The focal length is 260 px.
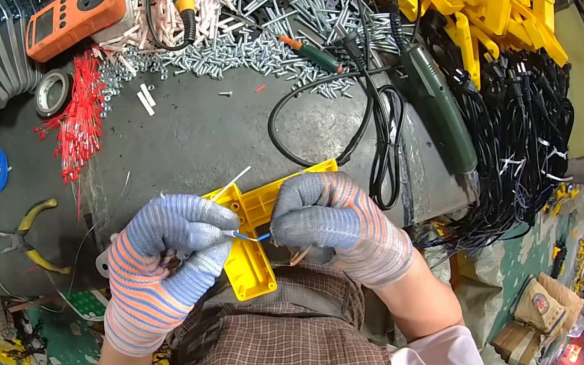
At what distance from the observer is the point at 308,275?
1.210 feet

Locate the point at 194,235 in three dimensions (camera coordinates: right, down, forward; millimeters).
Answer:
(-54, 30, 138)

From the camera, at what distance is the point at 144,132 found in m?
0.24

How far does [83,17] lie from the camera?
16.1cm

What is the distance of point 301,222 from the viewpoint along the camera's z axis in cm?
15.9

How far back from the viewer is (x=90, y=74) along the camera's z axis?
0.22 metres

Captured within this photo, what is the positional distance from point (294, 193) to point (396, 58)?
263mm

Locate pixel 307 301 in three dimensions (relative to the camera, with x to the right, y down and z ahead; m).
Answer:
(0.026, 0.156, 0.324)

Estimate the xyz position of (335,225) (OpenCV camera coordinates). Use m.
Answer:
(0.027, 0.026, 0.159)

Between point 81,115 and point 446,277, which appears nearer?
point 81,115

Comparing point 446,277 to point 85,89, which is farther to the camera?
point 446,277

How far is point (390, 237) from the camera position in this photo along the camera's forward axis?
7.20 inches

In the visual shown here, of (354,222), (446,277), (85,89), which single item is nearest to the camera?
(354,222)

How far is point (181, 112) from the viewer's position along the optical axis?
254 mm

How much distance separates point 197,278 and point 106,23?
277 millimetres

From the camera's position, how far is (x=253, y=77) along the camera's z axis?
0.27 meters

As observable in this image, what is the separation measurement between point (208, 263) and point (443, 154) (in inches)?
13.58

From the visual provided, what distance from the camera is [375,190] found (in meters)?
0.30

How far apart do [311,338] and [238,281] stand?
3.91 inches

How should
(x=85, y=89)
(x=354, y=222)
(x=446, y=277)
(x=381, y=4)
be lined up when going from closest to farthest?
(x=354, y=222) < (x=85, y=89) < (x=381, y=4) < (x=446, y=277)

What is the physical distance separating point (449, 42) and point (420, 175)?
233 mm

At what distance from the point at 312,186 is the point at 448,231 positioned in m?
0.47
